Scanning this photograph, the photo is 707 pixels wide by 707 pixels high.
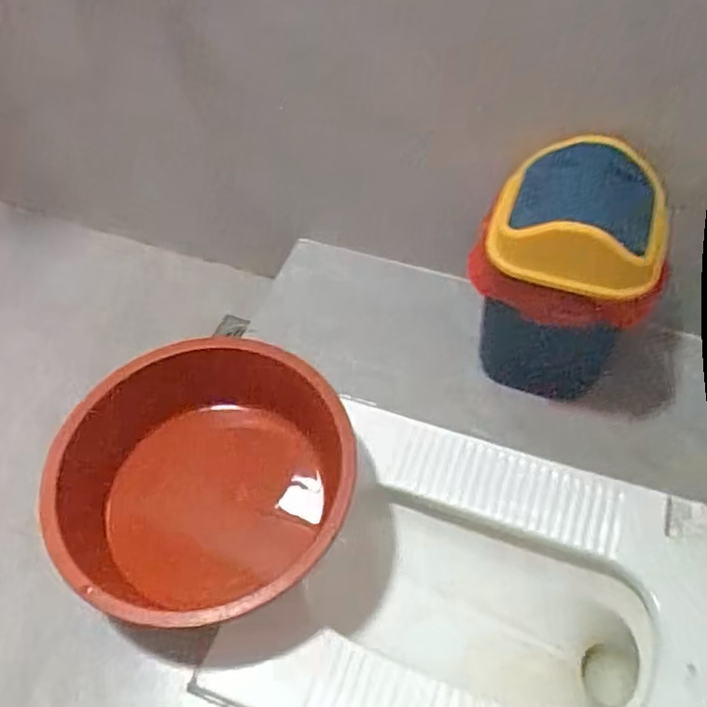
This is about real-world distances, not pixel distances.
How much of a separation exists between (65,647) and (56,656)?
0.049 ft

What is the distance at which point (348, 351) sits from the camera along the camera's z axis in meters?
1.117

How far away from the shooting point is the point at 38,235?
1492 mm

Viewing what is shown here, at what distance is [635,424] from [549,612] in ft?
1.018

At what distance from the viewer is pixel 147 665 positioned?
0.811 metres

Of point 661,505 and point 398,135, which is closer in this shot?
point 661,505

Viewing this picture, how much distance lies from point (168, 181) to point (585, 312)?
0.855m

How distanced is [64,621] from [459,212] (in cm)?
90.7

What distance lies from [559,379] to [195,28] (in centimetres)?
74.8

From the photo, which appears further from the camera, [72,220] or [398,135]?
[72,220]

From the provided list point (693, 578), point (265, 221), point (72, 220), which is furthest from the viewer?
point (72, 220)

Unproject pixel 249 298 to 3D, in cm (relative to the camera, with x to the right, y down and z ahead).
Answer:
(-20.4, -10.9, 129.8)

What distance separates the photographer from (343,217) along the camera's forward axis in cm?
125.2

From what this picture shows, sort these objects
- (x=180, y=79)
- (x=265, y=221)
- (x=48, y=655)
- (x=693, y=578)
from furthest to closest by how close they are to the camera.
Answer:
(x=265, y=221), (x=180, y=79), (x=48, y=655), (x=693, y=578)

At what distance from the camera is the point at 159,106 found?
3.793 feet

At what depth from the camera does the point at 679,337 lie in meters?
1.058

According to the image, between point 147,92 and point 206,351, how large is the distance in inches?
19.75

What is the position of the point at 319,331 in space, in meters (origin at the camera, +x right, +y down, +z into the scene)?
(-0.058, -0.038, 1.133)

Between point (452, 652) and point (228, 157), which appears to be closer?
point (452, 652)

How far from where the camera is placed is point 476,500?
3.057ft

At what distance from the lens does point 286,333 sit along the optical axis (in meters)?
1.178

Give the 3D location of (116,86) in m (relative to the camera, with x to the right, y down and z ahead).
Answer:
(-0.415, -0.468, 1.158)

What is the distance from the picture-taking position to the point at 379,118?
101.0 cm
